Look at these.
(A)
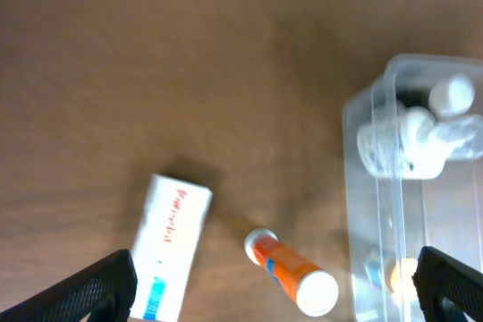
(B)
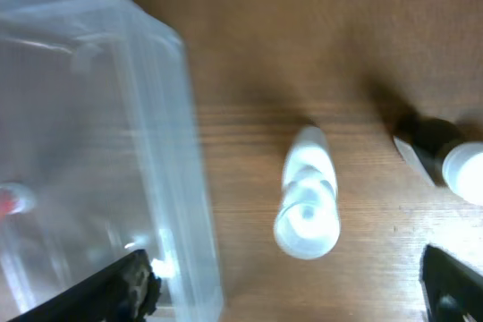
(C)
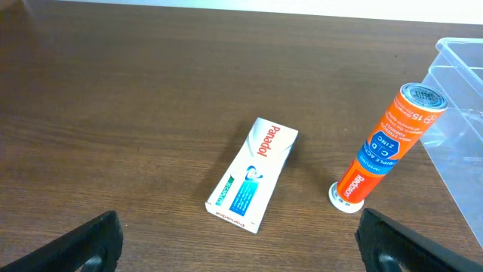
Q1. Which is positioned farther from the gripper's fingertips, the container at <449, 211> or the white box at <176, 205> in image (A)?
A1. the container

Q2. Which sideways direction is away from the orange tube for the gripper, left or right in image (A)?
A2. left

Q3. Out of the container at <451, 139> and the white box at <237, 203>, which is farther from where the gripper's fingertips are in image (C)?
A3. the container

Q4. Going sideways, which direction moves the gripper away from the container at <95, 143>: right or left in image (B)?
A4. right

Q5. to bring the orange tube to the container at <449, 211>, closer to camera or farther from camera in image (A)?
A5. farther

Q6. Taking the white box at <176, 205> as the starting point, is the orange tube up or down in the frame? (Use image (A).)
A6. down

